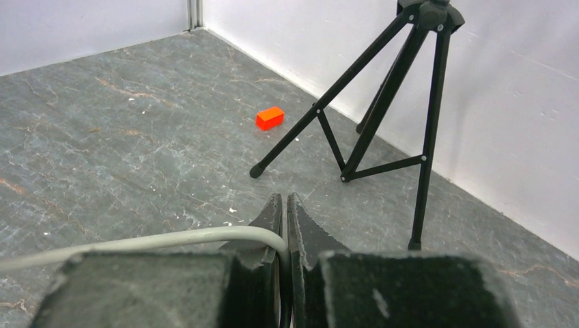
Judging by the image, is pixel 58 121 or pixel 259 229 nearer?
pixel 259 229

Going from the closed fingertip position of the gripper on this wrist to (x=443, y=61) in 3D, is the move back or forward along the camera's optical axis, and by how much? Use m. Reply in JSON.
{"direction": "forward", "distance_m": 0.167}

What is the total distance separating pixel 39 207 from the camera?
15.00 inches

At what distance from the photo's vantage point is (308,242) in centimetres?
8.4

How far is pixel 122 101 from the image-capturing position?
551 millimetres

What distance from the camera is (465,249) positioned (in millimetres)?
463

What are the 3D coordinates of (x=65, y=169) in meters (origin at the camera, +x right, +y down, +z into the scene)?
(-0.325, 0.007, 0.426)

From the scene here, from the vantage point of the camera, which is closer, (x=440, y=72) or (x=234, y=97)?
(x=440, y=72)

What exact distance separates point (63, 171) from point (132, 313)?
50.2 centimetres

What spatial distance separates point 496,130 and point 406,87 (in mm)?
172

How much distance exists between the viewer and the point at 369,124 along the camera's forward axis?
16.56 inches

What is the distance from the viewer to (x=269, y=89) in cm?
67.0

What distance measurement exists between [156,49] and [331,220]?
57.7cm

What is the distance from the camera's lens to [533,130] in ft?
1.545

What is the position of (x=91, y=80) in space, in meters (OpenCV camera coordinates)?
(-0.386, -0.166, 0.575)

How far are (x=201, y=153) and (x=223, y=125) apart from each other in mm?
83

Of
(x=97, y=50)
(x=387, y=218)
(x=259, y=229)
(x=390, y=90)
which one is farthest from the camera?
(x=97, y=50)

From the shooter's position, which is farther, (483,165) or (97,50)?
(97,50)

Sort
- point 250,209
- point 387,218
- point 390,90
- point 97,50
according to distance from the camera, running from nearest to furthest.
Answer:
point 390,90 → point 250,209 → point 387,218 → point 97,50

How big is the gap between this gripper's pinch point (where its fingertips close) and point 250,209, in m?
0.299

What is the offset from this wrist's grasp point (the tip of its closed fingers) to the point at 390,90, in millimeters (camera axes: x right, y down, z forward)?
(132, -112, 228)

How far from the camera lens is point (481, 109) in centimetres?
50.5

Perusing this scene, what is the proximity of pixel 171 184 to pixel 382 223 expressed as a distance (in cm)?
33.1

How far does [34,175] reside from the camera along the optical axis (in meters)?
0.411

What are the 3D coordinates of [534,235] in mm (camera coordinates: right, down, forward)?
(432, 123, 513)

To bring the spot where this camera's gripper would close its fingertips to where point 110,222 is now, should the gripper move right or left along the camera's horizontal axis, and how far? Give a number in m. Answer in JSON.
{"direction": "left", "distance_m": 0.232}

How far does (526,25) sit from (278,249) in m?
0.536
